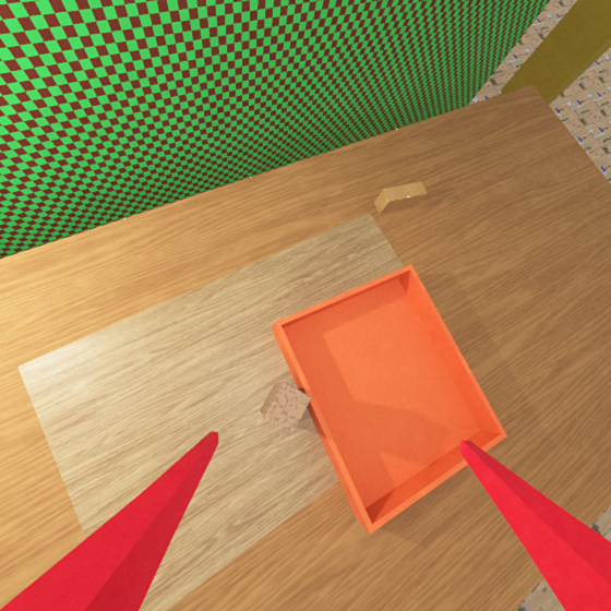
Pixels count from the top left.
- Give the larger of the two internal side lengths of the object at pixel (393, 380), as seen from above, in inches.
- ~12 inches
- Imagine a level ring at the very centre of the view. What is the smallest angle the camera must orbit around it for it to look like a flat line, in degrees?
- ~71°
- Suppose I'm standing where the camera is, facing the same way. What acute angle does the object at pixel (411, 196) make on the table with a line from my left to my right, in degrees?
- ~20°
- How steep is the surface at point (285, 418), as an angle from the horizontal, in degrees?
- ~0°
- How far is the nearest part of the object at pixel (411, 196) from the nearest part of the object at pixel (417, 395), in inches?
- ~5 inches
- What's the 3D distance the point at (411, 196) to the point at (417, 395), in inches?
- ~15 inches
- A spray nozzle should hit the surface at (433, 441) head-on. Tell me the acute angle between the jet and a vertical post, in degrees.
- ~0°
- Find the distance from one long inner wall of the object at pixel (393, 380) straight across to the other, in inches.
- ~10 inches
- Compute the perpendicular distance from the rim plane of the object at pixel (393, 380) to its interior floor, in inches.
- ~2 inches
